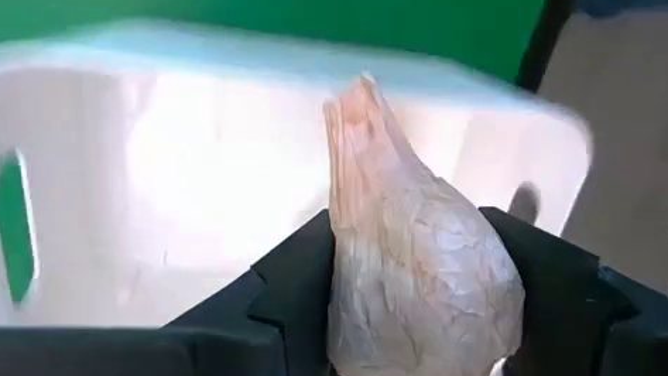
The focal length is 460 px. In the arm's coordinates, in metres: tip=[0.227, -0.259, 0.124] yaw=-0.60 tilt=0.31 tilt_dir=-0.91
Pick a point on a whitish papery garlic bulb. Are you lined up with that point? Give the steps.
Whitish papery garlic bulb: at (417, 276)
Where the gripper would land: (406, 233)
Gap right in the image: about -0.009 m, after correcting for the viewing angle (in raw pixels, the point is right of the landing spot)
Gap up in the image: about 0.012 m, after correcting for the viewing angle (in raw pixels, the point is below the landing spot)
Image right, in the arm's axes = (cos(yaw), sin(yaw)) = (cos(-0.60), sin(-0.60)) = (0.825, -0.565)
Image up, in the arm's axes = (-sin(yaw), cos(yaw)) = (0.565, 0.825)
Move = gap right * image right + gap up * image up = -0.009 * (0.825, -0.565) + 0.012 * (0.565, 0.825) = (-0.001, 0.015) m
Goal = tip + move = (0.227, -0.259) + (-0.001, 0.015) = (0.226, -0.244) m
Length of the move = sqrt((-0.001)^2 + 0.015^2) = 0.015 m
Lined up (within 0.02 m)? 0.015 < 0.02, so yes
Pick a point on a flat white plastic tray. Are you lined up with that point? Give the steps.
Flat white plastic tray: at (192, 106)
Where the gripper would land: (406, 233)
Gap right in the image: about -0.054 m
Gap up in the image: about -0.006 m, after correcting for the viewing angle (in raw pixels, the point is above the landing spot)
Image right, in the arm's axes = (cos(yaw), sin(yaw)) = (cos(-0.60), sin(-0.60)) = (0.825, -0.565)
Image up, in the arm's axes = (-sin(yaw), cos(yaw)) = (0.565, 0.825)
Move = gap right * image right + gap up * image up = -0.054 * (0.825, -0.565) + (-0.006) * (0.565, 0.825) = (-0.048, 0.026) m
Goal = tip + move = (0.227, -0.259) + (-0.048, 0.026) = (0.179, -0.233) m
Length of the move = sqrt((-0.048)^2 + 0.026^2) = 0.055 m
Lined up (within 0.02 m)? 0.055 >= 0.02, so no
